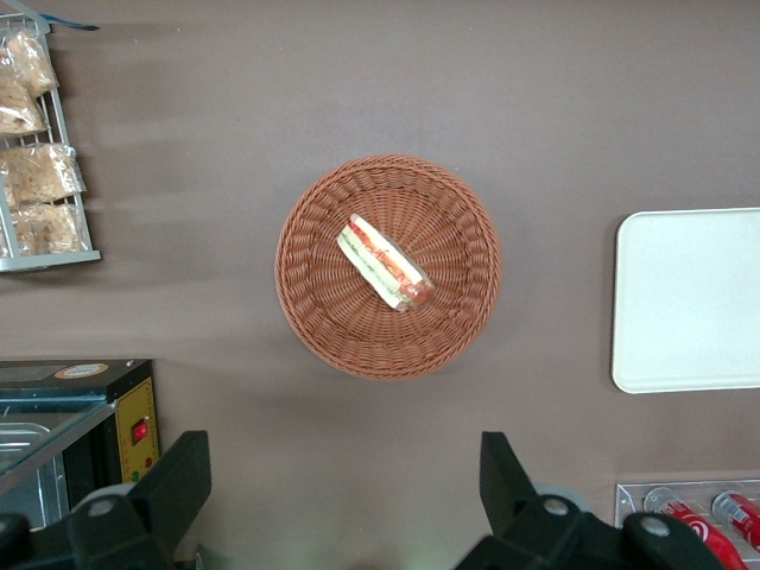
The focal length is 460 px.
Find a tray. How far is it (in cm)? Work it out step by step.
Position in the image: (686, 293)
Edge pixels: (685, 210), (685, 390)
Apparent span = 390 − 210 = 180 px
True span ≈ 25.3 cm
Depth = focal length × true span ÷ apparent span = 460 × 25.3 ÷ 180 = 64.7 cm
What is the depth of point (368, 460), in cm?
66.3
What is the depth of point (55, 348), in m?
0.629
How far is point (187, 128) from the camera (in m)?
0.589
